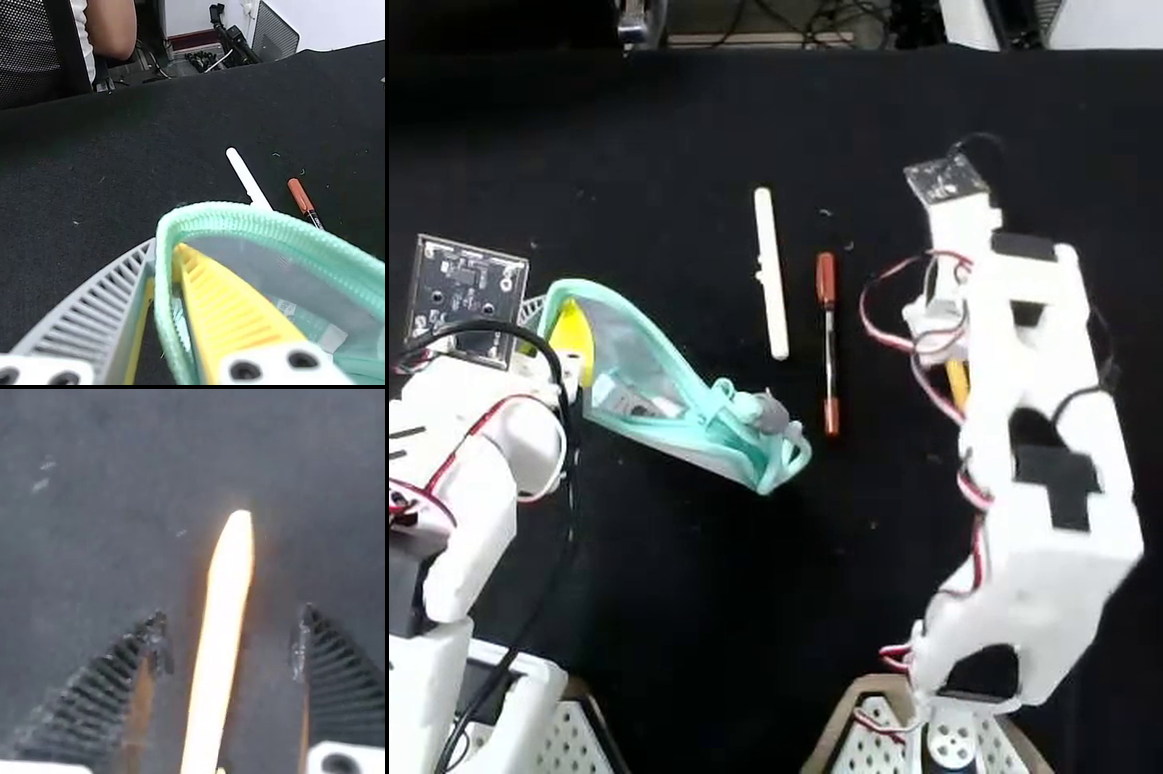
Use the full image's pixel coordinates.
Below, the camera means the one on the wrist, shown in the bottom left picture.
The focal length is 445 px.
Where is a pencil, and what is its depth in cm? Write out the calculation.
Position in the image: (216, 660)
Opposite edges: (196, 656), (237, 661)
Size in the image = √((237 − 196)² + (661 − 656)²) = 41 px
Real size ≈ 1.2 cm
Distance = focal length × real size / size in the image = 445 × 1.2 / 41 = 13.0 cm
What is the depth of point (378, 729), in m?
0.09
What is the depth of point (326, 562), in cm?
13.5
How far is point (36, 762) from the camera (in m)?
0.08
